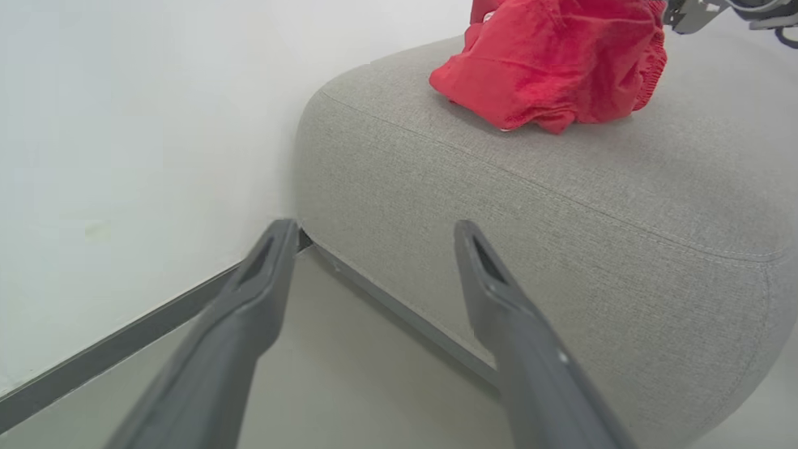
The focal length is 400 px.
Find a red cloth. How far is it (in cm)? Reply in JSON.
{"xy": [559, 65], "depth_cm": 35.2}
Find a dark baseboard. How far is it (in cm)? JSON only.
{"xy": [33, 391], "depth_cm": 47.1}
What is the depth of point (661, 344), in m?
0.318
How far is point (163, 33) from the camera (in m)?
0.422
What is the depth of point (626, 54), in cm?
34.5
